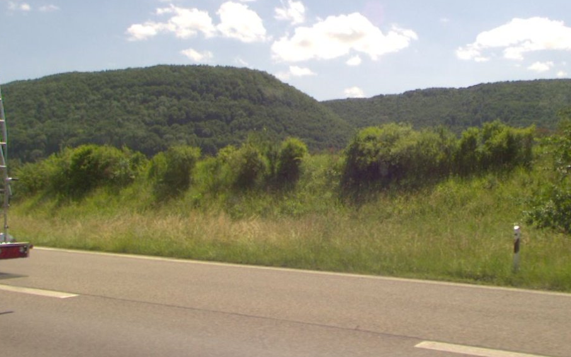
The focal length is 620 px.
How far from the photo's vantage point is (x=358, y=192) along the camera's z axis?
3158 centimetres

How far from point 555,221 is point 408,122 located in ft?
46.3

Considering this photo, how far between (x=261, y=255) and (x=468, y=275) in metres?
5.24

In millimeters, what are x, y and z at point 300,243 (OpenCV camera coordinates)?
(376, 1510, 14847)

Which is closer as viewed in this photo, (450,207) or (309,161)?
(450,207)

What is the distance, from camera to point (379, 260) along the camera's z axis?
13412mm

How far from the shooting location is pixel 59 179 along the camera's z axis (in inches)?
1842

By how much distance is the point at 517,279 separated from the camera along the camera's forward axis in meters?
11.2

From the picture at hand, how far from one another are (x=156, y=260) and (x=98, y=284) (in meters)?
4.61

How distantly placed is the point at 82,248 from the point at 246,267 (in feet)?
25.5

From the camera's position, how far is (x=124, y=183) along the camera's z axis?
142 ft

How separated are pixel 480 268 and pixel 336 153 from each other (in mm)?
25786

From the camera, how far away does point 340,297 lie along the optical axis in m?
9.60

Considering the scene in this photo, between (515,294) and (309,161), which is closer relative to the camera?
(515,294)

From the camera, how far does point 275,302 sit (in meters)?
9.13

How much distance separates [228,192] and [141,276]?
79.5 ft

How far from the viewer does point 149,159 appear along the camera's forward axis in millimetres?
44835

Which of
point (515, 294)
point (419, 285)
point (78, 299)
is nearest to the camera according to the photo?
point (78, 299)

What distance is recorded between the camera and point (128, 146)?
45.8m

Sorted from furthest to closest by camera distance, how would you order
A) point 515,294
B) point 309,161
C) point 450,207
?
point 309,161, point 450,207, point 515,294

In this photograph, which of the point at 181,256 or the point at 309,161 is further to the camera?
the point at 309,161

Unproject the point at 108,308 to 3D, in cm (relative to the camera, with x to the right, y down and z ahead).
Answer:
(-243, 172, 868)

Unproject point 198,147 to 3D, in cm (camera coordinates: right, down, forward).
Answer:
(-582, -200, 4218)
